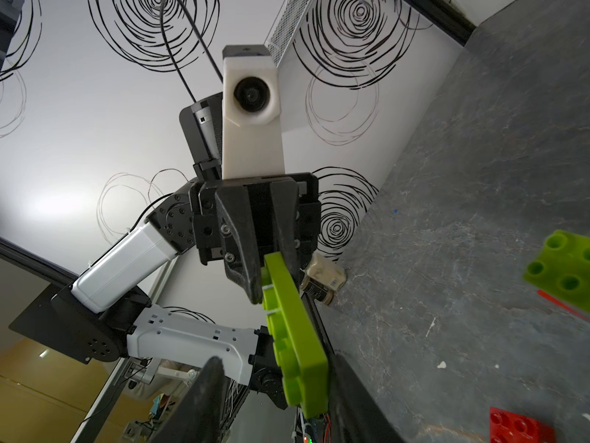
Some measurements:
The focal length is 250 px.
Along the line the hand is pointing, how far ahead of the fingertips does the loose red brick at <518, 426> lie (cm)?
Around 4.1 cm to go.
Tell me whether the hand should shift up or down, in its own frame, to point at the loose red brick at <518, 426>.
Move down.
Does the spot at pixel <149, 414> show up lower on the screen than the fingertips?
Yes.
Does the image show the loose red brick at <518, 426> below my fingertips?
Yes.
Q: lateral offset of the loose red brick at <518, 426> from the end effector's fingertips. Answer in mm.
181 mm to the right, roughly.
